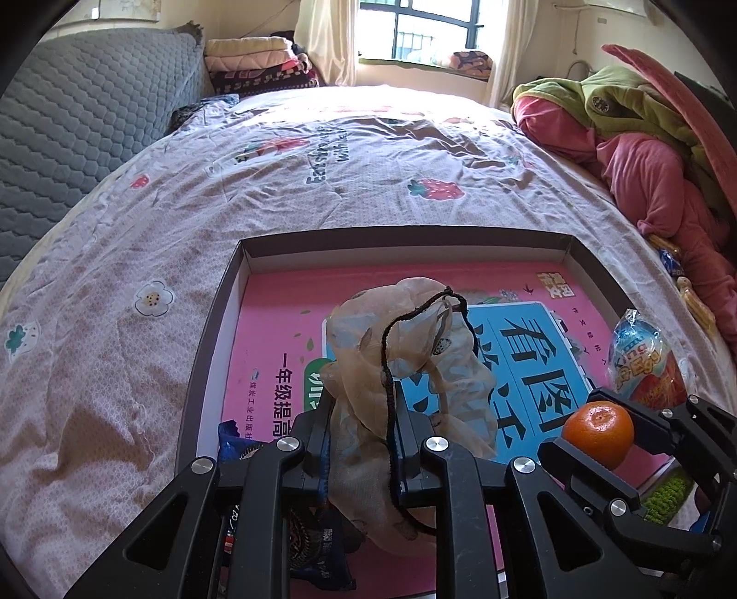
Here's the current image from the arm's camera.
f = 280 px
Operator: Depth of the bed at (323, 152) from the viewer?
Robot: 36.5 centimeters
Operator: The limp gauze drawstring pouch at (406, 350) or the shallow box at (406, 237), which one's closer?
Robot: the limp gauze drawstring pouch
Operator: Distance from camera to the surface at (185, 237): does it exceed 50 centimeters?
Robot: no
Operator: I'm trying to tell which is farther from the camera, the surface at (482, 145) or the surface at (184, 255).
Robot: the surface at (482, 145)
Operator: How much farther into the scene does the surface at (465, 90) lie than the surface at (521, 330)?
Robot: 180.0 centimeters
Operator: Is the surface at (391, 223) or is the surface at (437, 246) the farther one from the camera?
Robot: the surface at (391, 223)
Operator: Next, the distance between the shallow box at (406, 237) and the bed at (323, 152).
Robot: 25.5 centimeters
Operator: Q: distance between the surface at (391, 223) and the limp gauze drawstring pouch at (406, 350)?
Robot: 18.8 centimeters
